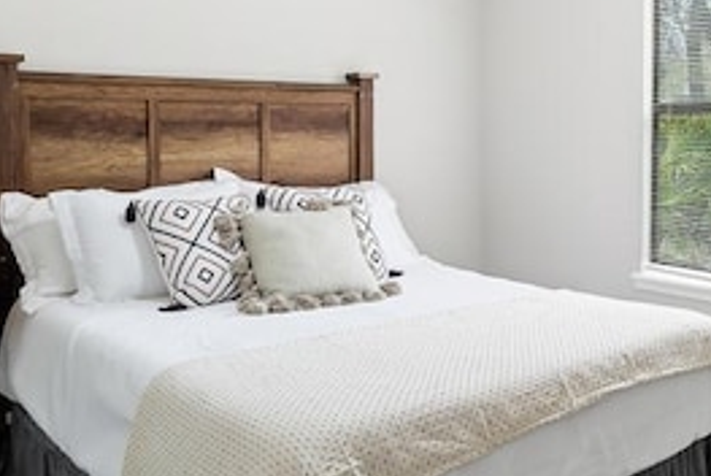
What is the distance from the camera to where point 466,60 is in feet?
15.2

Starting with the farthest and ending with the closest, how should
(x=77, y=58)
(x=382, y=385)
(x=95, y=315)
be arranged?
(x=77, y=58) > (x=95, y=315) > (x=382, y=385)

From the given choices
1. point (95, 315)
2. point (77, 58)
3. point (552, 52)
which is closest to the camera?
point (95, 315)

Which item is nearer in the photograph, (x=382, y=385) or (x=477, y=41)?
(x=382, y=385)

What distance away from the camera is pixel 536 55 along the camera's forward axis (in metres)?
4.33

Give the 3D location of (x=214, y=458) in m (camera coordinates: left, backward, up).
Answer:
(0.27, -1.89, -0.45)

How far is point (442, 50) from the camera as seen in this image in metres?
4.54

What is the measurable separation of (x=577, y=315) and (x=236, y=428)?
3.61 ft

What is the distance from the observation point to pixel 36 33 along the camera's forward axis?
136 inches

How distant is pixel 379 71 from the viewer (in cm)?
433

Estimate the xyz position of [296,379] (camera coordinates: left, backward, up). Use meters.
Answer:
(0.12, -2.03, -0.32)

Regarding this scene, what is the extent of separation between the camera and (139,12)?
3.64m

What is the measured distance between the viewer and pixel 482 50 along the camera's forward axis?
15.3 feet

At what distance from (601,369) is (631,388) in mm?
104

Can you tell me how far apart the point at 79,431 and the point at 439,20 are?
2.84 m

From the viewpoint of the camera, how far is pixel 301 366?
2.12 metres

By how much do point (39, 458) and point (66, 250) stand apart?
681 millimetres

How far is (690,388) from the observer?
229 cm

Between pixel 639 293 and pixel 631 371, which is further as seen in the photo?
pixel 639 293

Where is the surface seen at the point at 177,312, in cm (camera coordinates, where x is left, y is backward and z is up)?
(54, -286, -22)

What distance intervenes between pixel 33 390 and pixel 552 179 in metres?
2.55

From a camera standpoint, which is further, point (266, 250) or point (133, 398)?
point (266, 250)

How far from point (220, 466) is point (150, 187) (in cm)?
199
